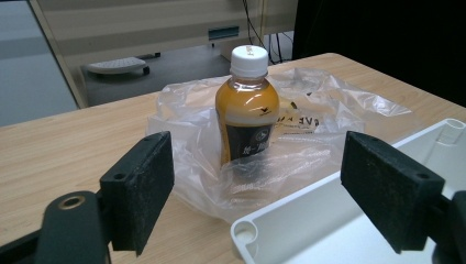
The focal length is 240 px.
Input: If the plastic bag at (328, 108) stays put, does the bottle need a nudge closer to the camera or farther from the camera to meet it?
A: farther
B: closer
Output: A
Input: which direction in depth does the white tray at (312, 228) travel to get to the plastic bag at (328, 108): farther from the camera or closer to it?
A: farther
B: closer
Output: A
Input: Would carrying the plastic bag at (328, 108) to the white cap at (250, 56) move it farther from the camera or closer to the camera?
A: closer
B: farther
Output: A
Input: Getting the bottle to the plastic bag at (328, 108) means moving it which way on screen, right or left?
A: left
B: right
Output: B
Input: Given the white cap at (250, 56), is the plastic bag at (328, 108) left or right of it in the image?
A: left
B: right
Output: B
Input: If the robot picked up the white tray at (312, 228) and carried it over to the plastic bag at (328, 108), would it move up or down in the image?
A: down
B: up
Output: B
Input: Should the white cap at (250, 56) go down or up in the frame in order to reach the white tray at (312, 228)?
A: down
B: up
Output: A
